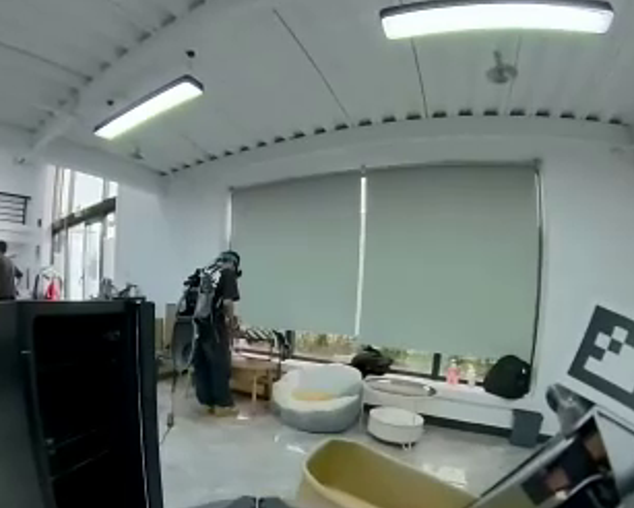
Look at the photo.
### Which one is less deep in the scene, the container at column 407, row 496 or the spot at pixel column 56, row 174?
The container at column 407, row 496.

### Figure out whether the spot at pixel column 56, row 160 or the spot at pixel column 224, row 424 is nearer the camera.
The spot at pixel column 224, row 424.

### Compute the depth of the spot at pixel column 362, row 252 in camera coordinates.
Approximately 347 centimeters.

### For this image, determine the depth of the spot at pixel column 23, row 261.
Approximately 575 centimeters.

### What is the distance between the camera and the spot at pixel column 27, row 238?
Approximately 593 centimeters.

